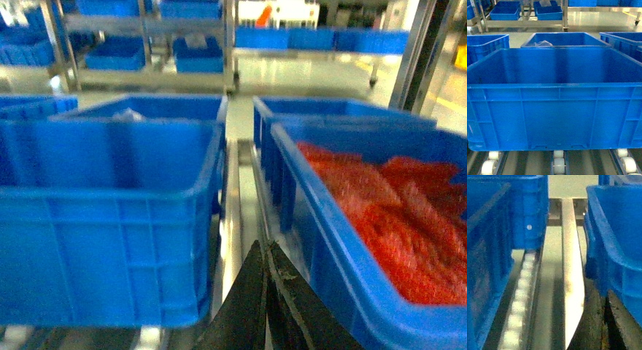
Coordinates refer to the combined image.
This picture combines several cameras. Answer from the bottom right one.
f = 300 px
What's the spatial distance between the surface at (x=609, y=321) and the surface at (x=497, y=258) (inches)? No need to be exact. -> 16 inches
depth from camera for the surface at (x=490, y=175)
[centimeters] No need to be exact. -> Looks like 96 centimeters.
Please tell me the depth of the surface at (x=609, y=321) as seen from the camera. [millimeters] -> 89 millimeters from the camera.
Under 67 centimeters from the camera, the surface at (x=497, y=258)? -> yes
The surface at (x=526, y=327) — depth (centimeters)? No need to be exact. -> About 45 centimeters from the camera.
